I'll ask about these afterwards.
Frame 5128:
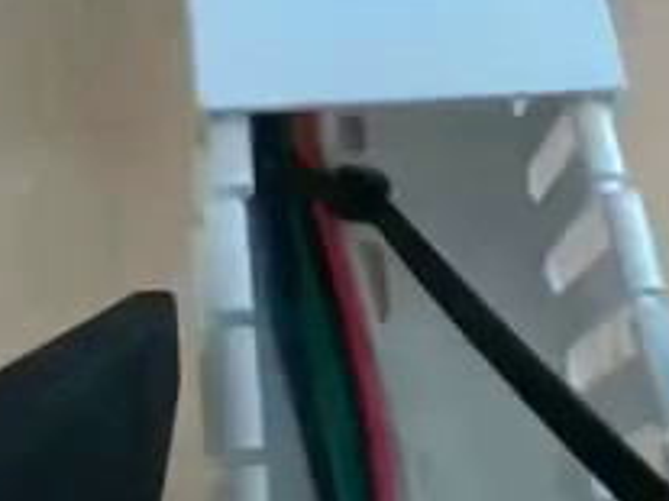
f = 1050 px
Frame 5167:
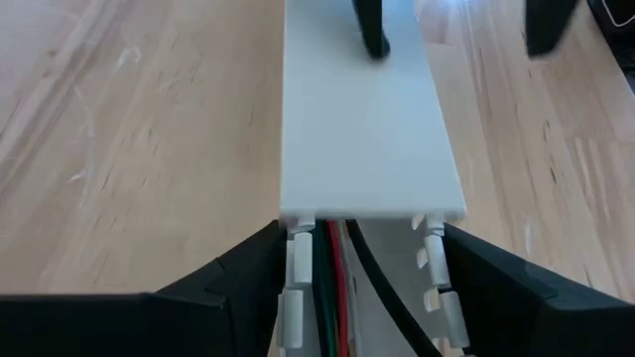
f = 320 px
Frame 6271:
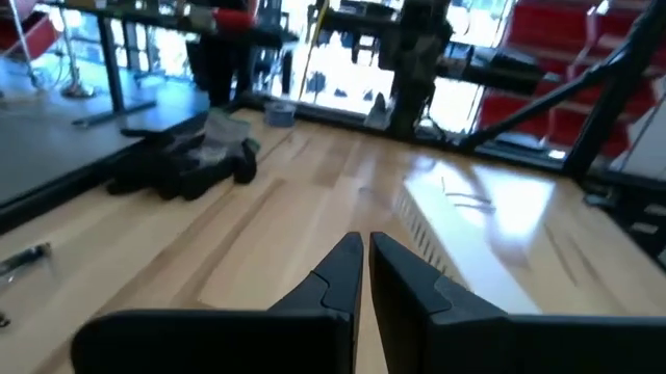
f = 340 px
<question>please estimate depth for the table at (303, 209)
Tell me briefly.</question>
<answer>The table at (303, 209) sits about 435 mm away.</answer>
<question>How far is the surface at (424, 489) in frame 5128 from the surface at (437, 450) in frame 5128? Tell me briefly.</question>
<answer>Just about 6 mm.</answer>
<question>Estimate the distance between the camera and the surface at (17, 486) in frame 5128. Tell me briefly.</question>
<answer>Approximately 68 mm.</answer>
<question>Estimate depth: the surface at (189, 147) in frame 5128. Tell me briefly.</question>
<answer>Depth: 167 mm.</answer>
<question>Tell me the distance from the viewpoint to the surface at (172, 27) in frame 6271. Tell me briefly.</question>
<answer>Maybe 2022 mm.</answer>
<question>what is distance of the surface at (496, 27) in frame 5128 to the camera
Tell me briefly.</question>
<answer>That's 121 mm.</answer>
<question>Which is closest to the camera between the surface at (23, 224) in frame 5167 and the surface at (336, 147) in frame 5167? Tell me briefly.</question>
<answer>The surface at (336, 147) in frame 5167 is nearer the lens.</answer>
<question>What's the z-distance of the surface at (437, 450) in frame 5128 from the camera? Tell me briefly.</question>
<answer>Around 154 mm.</answer>
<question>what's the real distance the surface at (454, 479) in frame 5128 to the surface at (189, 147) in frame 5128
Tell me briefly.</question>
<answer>Roughly 65 mm.</answer>
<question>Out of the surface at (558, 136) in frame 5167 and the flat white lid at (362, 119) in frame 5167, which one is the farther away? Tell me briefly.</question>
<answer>I'd go with the surface at (558, 136) in frame 5167.</answer>
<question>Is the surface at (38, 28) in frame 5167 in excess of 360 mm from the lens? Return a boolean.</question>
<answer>false</answer>
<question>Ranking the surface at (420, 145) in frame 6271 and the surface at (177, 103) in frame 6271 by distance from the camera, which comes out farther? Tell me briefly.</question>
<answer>That would be the surface at (177, 103) in frame 6271.</answer>
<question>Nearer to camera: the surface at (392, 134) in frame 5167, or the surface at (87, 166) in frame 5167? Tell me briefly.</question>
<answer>The closer one is the surface at (392, 134) in frame 5167.</answer>
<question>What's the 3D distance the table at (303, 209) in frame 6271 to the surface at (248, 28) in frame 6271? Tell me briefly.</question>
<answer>~1844 mm</answer>
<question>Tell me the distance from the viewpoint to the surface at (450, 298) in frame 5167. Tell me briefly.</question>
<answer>I'd estimate 78 mm.</answer>
